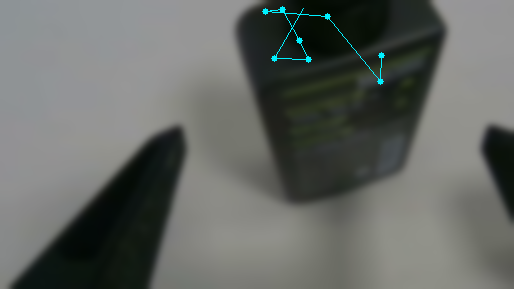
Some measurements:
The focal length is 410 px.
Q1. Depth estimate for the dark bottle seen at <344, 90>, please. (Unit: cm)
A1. 13cm.

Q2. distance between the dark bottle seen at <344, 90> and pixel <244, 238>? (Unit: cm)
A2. 11cm.

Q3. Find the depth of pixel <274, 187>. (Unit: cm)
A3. 22cm.

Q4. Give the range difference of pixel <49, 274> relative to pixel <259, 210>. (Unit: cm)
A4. -14cm.

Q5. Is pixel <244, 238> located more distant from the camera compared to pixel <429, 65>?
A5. Yes.

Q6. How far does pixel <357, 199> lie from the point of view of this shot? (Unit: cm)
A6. 20cm.

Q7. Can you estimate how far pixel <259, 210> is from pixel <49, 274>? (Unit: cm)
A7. 14cm.

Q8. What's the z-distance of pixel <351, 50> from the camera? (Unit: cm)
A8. 12cm.

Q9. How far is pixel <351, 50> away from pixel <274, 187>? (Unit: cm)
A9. 11cm.

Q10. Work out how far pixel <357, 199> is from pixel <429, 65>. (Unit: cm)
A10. 9cm.

